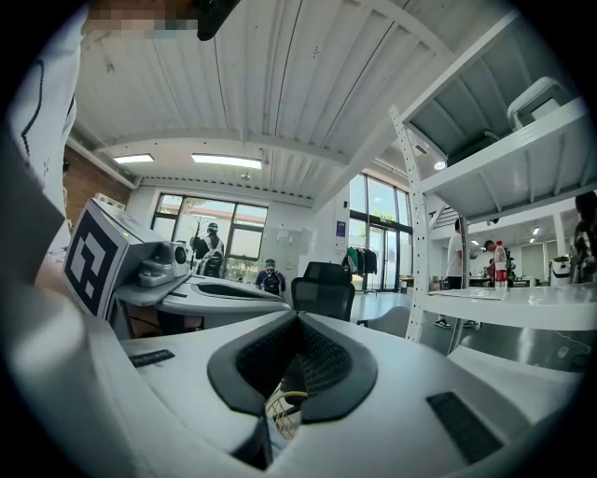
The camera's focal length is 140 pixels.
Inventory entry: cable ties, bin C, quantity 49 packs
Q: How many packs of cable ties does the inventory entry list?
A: The entry lists 49 packs of cable ties.
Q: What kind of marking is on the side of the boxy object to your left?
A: A black-and-white square marker pattern
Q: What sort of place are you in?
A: An indoor workshop or lab-like room
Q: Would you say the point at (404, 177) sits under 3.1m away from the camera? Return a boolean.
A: false
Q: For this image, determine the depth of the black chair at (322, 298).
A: 1.05m
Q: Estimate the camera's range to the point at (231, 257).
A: 3.47m
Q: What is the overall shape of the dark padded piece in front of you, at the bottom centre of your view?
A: An upside-down V
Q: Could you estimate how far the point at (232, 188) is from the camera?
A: 3.42m
